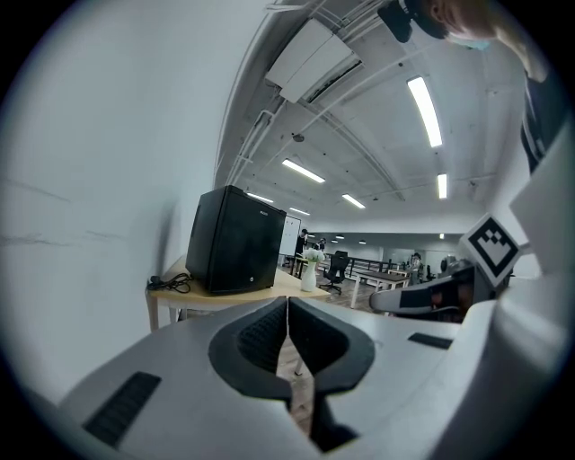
**Okay, pixel x=332, y=134 versus pixel x=185, y=126: which one's closer to the camera?**
Pixel x=185, y=126 is closest.

**From the camera, how far is pixel x=247, y=137?**
The camera is 2.17 metres from pixel x=247, y=137.

**Check whether the distance from the camera to pixel x=315, y=166 exceeds 8 metres. Answer yes or no.**
no

**ok so pixel x=307, y=149 and pixel x=187, y=139, which one is further away from the camera in this shot**
That's pixel x=307, y=149.

**How much distance separates the camera from pixel x=180, y=150?**
I'd estimate 0.47 metres.

